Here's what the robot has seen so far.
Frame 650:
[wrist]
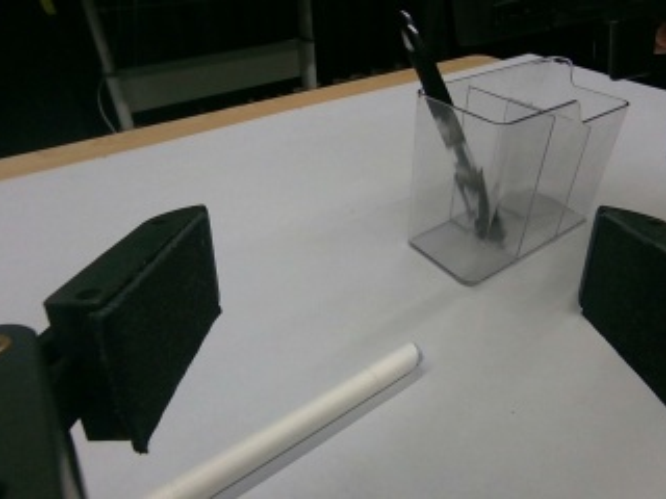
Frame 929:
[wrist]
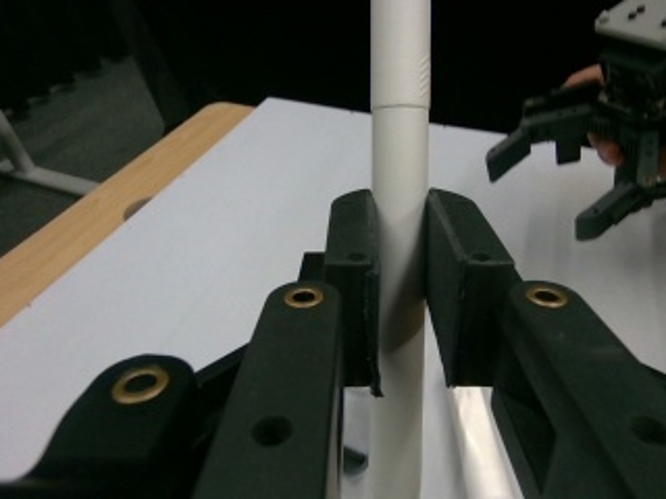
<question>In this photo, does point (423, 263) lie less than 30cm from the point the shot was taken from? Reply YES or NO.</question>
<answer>YES.</answer>
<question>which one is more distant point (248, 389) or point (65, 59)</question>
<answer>Point (65, 59).</answer>
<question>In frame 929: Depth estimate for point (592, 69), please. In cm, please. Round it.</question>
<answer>33cm.</answer>
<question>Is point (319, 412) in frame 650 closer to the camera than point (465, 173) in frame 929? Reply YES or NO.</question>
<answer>YES.</answer>
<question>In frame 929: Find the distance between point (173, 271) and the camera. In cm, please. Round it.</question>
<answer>40cm.</answer>
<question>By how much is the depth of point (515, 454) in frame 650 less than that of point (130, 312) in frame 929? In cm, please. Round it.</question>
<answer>19cm.</answer>
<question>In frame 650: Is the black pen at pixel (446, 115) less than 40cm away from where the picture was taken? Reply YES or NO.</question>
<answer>YES.</answer>
